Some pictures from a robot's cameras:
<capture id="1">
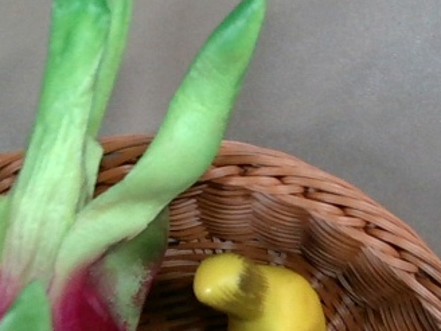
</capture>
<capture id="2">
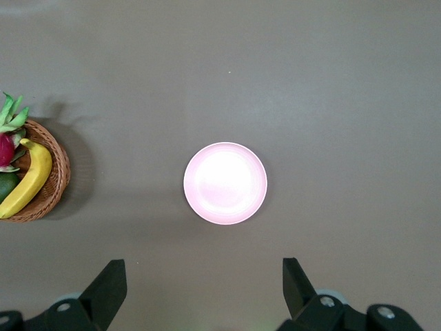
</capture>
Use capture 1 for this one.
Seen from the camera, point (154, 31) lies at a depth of 24.4 cm.
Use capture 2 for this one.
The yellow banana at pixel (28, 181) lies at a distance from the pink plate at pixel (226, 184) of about 45.7 cm.
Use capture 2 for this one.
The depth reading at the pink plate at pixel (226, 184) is 64.9 cm.
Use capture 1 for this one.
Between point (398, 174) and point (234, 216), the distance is 8.9 cm.
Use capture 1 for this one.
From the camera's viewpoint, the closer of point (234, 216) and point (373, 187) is point (234, 216).
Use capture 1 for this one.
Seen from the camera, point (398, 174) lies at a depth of 23.4 cm.
